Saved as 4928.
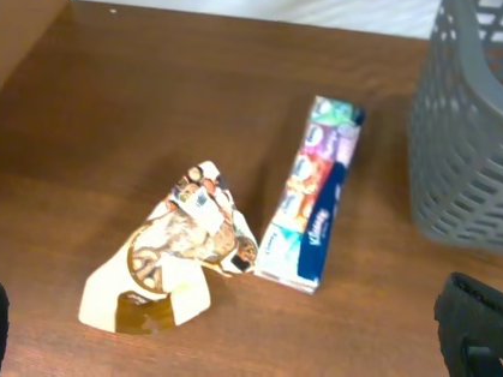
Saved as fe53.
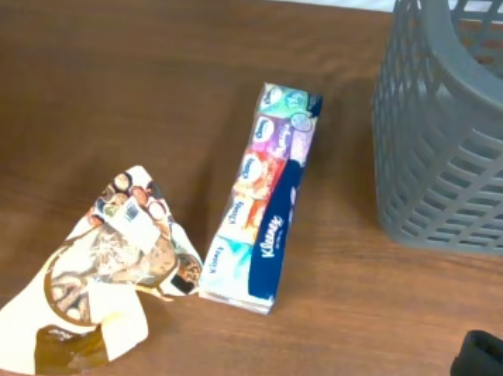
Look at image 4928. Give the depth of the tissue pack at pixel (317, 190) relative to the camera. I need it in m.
approximately 0.473 metres
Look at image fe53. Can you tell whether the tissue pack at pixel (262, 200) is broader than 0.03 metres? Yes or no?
yes
